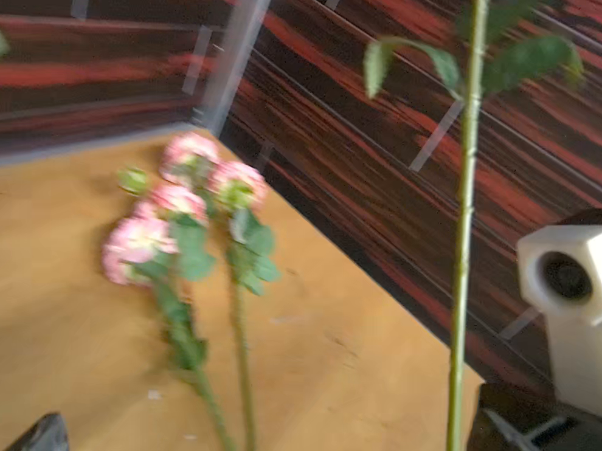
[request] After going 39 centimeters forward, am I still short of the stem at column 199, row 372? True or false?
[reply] false
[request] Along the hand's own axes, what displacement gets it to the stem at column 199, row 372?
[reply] left 5.5 centimeters / down 21.4 centimeters / forward 20.4 centimeters
